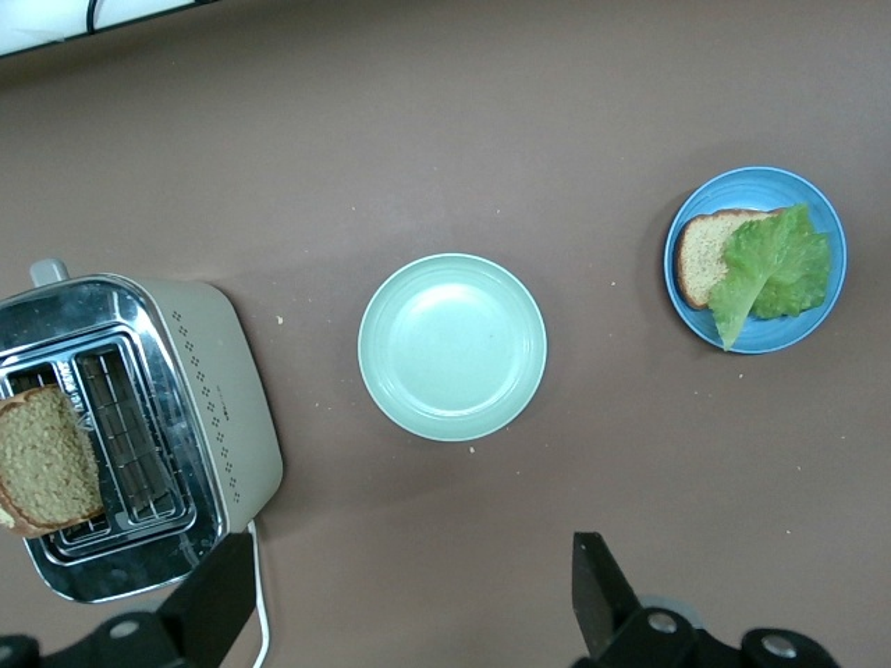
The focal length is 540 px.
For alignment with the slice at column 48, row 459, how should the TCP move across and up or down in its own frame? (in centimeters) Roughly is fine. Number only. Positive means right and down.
-29, 5
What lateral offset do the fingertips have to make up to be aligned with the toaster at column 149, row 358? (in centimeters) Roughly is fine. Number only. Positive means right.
-22
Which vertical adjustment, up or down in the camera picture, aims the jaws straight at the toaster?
up
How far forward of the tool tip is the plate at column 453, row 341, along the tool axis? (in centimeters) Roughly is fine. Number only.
43
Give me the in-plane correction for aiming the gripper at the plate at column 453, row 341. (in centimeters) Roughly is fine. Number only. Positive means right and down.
1, -2
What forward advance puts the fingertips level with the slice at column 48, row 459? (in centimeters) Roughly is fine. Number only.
23
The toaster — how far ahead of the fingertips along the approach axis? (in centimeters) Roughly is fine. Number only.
25
